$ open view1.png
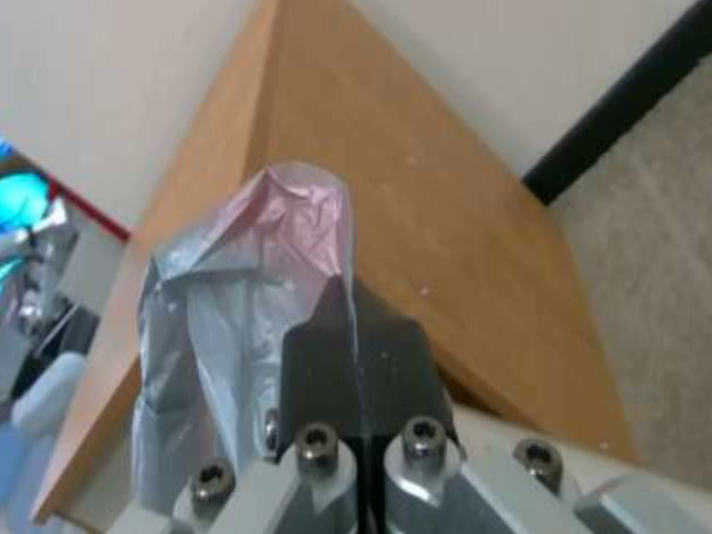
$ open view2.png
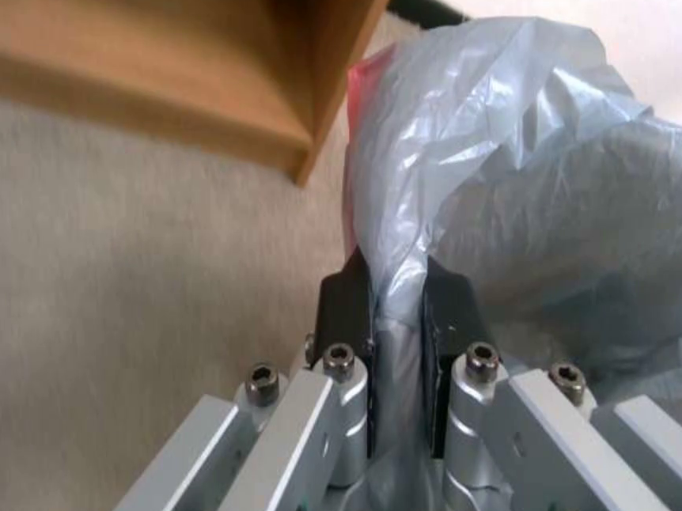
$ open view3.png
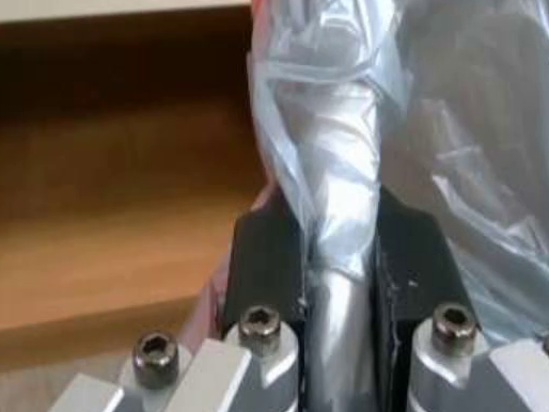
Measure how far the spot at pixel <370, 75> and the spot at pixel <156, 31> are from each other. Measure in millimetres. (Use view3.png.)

Roughly 556 mm in a straight line.

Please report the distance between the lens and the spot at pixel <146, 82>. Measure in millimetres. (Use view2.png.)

385 mm, roughly.

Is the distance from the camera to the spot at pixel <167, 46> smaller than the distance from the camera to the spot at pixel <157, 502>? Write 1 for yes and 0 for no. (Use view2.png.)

0

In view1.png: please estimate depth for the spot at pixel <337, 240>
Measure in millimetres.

It's roughly 141 mm from the lens.

